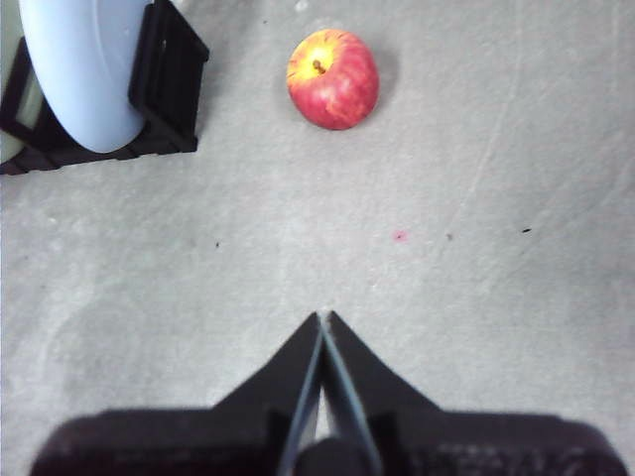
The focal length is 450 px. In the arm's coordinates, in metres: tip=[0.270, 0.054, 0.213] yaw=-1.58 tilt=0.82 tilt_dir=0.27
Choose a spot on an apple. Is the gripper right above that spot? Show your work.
Apple: pixel (331, 69)
Spot straight below the gripper: (403, 384)
Offset right in the picture ≈ -0.033 m
Offset up in the picture ≈ 0.223 m
Picture right, in the arm's axes = (cos(yaw), sin(yaw)) = (cos(-1.58), sin(-1.58)) = (-0.009, -1.000)
Picture up, in the arm's axes = (-sin(yaw), cos(yaw)) = (1.000, -0.009)
Move = offset right · picture right + offset up · picture up = -0.033 · (-0.009, -1.000) + 0.223 · (1.000, -0.009) = (0.223, 0.031) m
Target = tip + move = (0.270, 0.054) + (0.223, 0.031) = (0.493, 0.085) m
Distance to move = √(0.223² + 0.031²) = 0.225 m
Lined up (within 0.02 m)? 0.225 ≥ 0.02, so no
